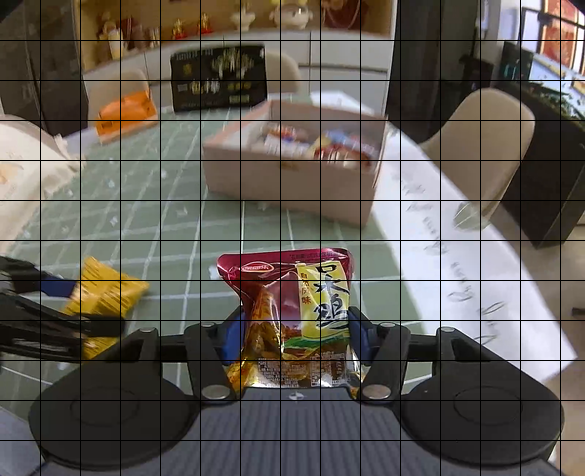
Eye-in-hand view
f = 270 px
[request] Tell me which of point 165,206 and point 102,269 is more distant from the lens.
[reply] point 165,206
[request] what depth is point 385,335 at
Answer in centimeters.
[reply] 8.9
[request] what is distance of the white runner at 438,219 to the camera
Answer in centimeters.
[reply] 29.6
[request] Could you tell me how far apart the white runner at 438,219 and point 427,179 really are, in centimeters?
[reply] 8.3
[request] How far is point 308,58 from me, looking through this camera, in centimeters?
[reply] 111.1
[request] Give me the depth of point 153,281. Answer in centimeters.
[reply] 23.7
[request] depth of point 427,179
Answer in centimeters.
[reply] 34.8
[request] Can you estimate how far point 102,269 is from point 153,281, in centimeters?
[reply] 5.5
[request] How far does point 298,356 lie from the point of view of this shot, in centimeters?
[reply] 11.8
